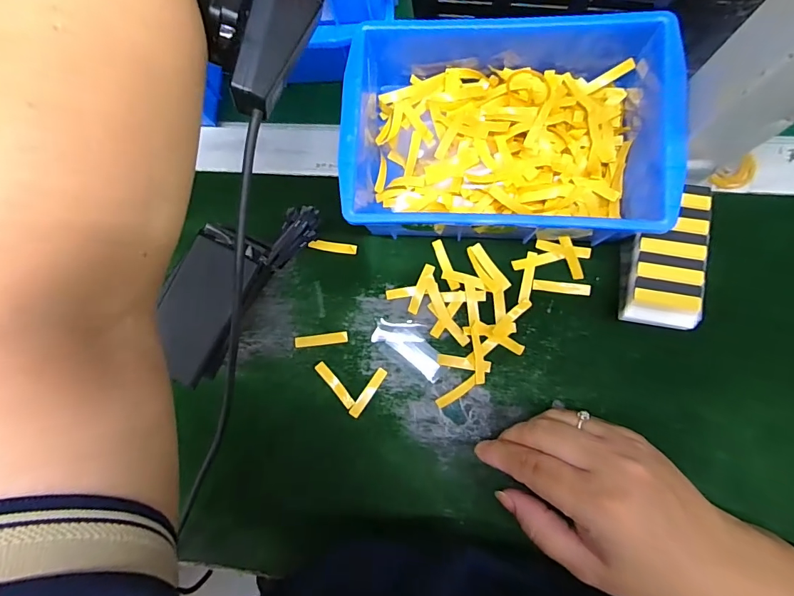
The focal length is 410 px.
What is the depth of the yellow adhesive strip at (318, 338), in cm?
30.7
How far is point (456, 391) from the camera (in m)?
0.291
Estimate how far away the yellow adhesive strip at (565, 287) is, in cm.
29.6
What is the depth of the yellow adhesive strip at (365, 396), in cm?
30.0
